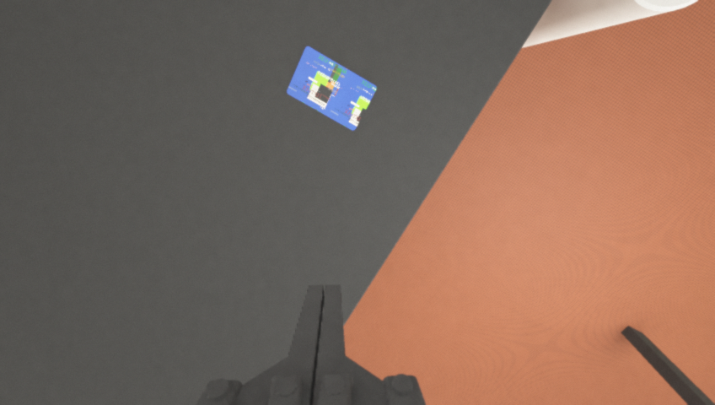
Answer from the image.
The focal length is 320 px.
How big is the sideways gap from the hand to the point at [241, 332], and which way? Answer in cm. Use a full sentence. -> The left/right displacement of the point at [241, 332] relative to the tool tip is 15.9 cm left.
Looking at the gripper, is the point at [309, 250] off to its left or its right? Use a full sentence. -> With respect to the fingers, the point at [309, 250] is located on the left.
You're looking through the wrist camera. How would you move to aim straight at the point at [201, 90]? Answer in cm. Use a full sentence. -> The planar move that aligns the end effector with the point at [201, 90] is 16.0 cm left and 4.9 cm up.
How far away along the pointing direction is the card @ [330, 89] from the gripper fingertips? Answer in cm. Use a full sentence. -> The approach-axis offset between the TCP and the card @ [330, 89] is 28.0 cm.
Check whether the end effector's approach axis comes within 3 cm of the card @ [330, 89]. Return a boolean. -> false
